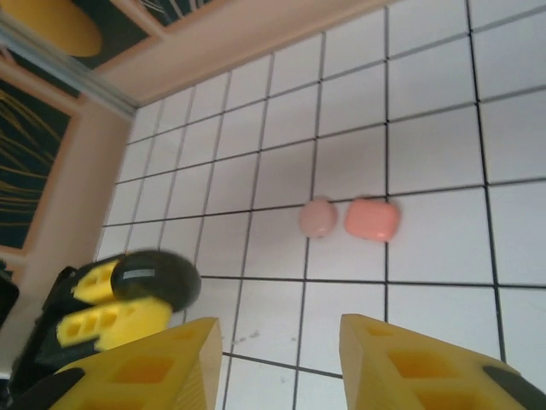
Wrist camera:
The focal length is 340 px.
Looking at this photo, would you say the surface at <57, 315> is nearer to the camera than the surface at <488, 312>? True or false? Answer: true
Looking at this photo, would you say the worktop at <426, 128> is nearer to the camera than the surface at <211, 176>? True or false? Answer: true
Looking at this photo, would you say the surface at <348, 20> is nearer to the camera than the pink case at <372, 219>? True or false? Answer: false
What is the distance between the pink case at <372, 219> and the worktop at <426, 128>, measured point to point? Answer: 5.1 in
